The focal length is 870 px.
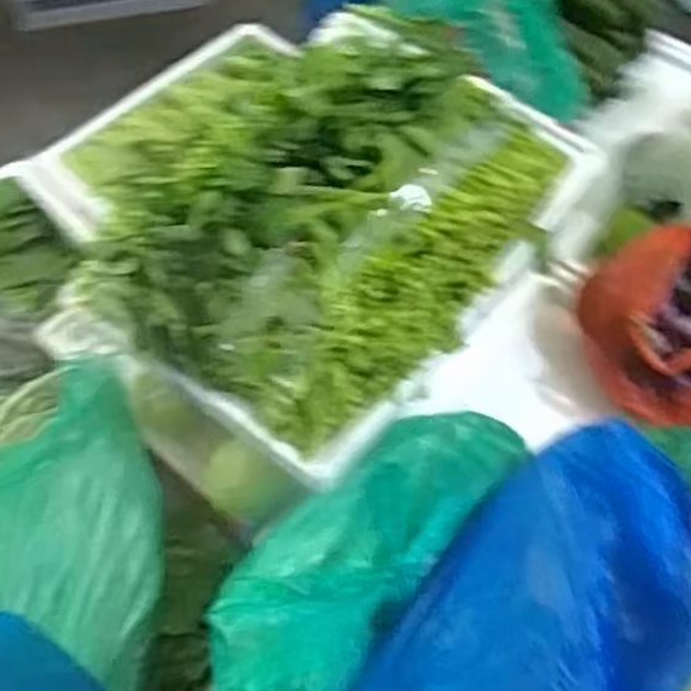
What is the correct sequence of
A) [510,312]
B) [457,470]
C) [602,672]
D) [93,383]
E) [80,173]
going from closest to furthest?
[602,672] → [457,470] → [93,383] → [510,312] → [80,173]

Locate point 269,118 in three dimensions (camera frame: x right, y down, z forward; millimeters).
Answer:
(-94, -286, 1087)

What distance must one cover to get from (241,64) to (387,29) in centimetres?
60.1

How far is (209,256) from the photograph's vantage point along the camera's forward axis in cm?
99.5

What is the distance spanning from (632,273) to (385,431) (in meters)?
0.393

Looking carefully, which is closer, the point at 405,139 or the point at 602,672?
the point at 602,672

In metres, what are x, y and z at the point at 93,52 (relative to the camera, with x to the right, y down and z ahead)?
(-0.606, -0.709, 2.107)

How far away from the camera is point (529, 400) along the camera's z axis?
3.943 feet

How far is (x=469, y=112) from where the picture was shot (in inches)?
42.29

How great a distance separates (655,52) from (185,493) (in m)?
1.124

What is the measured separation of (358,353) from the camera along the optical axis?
93.0 centimetres

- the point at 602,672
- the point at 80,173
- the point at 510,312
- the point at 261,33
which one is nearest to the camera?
the point at 602,672

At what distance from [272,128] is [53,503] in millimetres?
517

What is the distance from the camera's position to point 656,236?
1152 millimetres

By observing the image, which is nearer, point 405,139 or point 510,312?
point 405,139

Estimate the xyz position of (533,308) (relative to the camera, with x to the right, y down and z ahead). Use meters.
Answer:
(0.273, -0.053, 1.239)

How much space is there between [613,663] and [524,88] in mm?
791

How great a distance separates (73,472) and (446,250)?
51.3 cm

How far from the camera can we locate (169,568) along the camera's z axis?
111.6cm

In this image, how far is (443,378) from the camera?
1264 millimetres

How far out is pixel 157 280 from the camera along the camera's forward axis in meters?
1.004

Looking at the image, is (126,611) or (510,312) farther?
(510,312)

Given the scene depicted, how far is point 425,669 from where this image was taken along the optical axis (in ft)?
2.730
